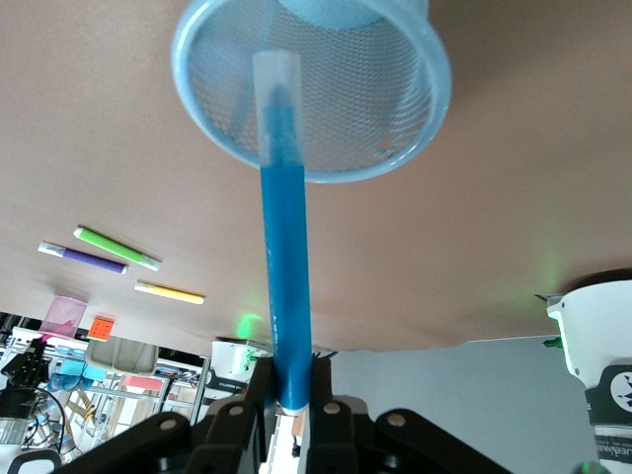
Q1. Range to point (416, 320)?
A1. 0.692 metres

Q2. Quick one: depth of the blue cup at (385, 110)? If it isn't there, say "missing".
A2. 0.159 metres

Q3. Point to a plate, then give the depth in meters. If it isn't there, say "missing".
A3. missing

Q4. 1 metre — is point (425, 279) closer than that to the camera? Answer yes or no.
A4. yes

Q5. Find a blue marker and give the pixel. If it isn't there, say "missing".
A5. (284, 257)

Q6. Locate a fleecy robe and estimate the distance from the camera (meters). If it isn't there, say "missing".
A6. missing

